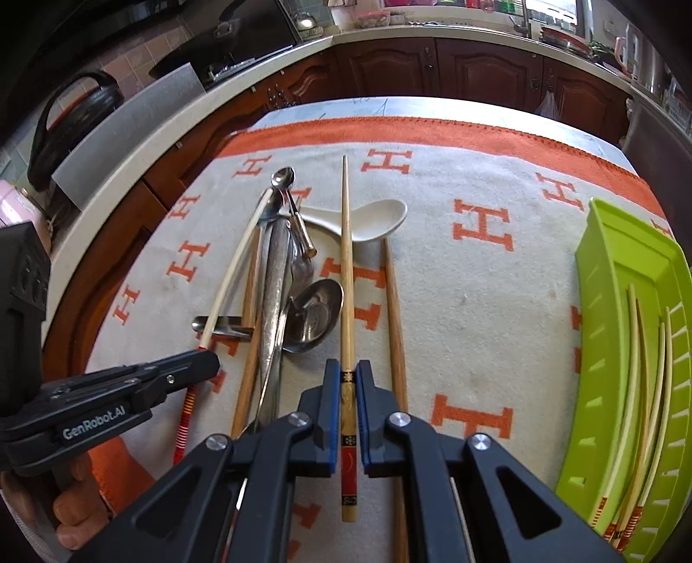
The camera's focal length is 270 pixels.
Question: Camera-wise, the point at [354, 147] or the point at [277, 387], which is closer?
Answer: The point at [277, 387]

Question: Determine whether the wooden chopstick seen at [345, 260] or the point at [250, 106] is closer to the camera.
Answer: The wooden chopstick seen at [345, 260]

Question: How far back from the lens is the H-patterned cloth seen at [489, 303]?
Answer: 5.6 in

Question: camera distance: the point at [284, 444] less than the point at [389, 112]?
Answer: Yes

